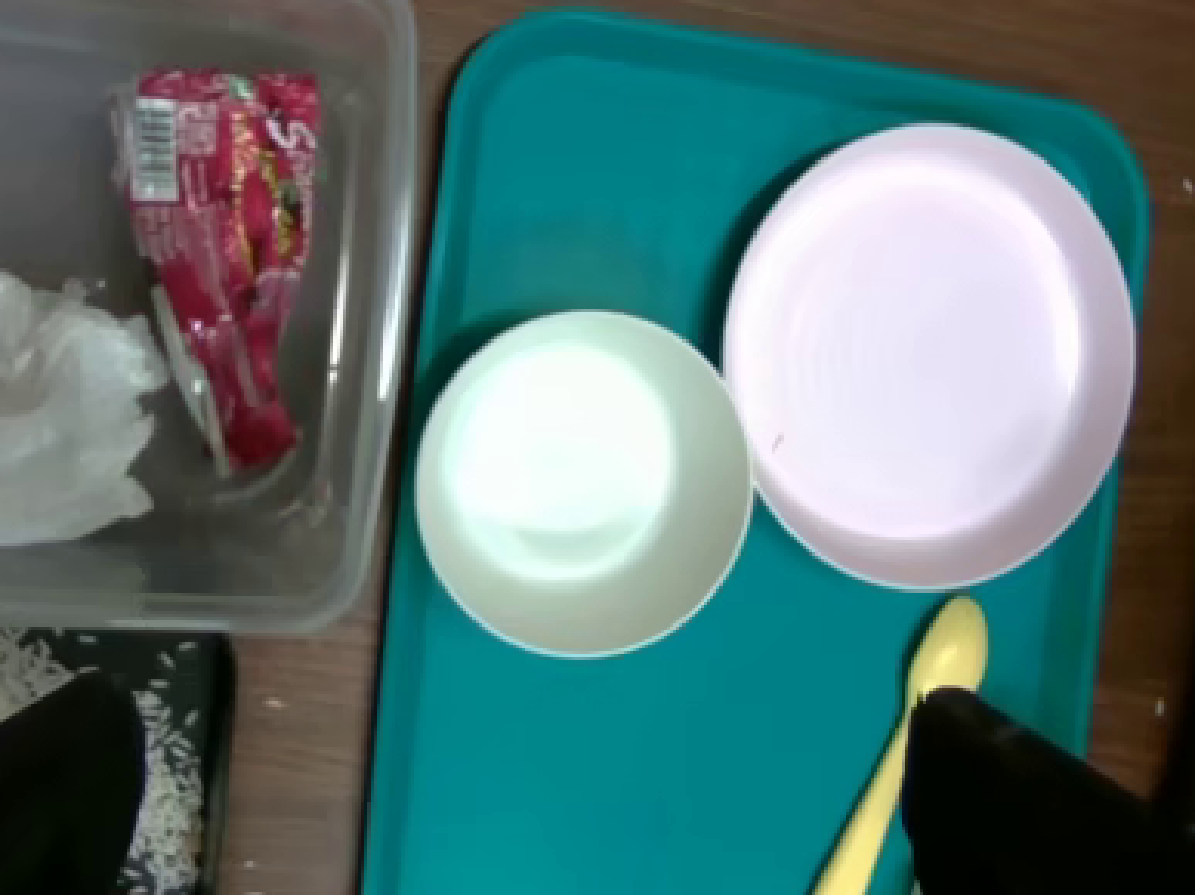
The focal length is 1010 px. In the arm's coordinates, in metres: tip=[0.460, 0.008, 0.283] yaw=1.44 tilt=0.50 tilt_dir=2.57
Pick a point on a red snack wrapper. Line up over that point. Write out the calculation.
Red snack wrapper: at (233, 233)
Where the gripper would land: (369, 484)
Offset right in the picture: about -0.042 m
Offset up in the picture: about 0.078 m
Picture right, in the arm's axes = (cos(yaw), sin(yaw)) = (cos(1.44), sin(1.44)) = (0.130, 0.991)
Picture up, in the arm's axes = (-sin(yaw), cos(yaw)) = (-0.991, 0.130)
Move = offset right * picture right + offset up * picture up = -0.042 * (0.130, 0.991) + 0.078 * (-0.991, 0.130) = (-0.083, -0.031) m
New position = tip + move = (0.460, 0.008) + (-0.083, -0.031) = (0.377, -0.023) m
Length of the move = sqrt((-0.083)^2 + (-0.031)^2) = 0.089 m
Lined up before the move (within 0.02 m)? 0.089 >= 0.02, so no
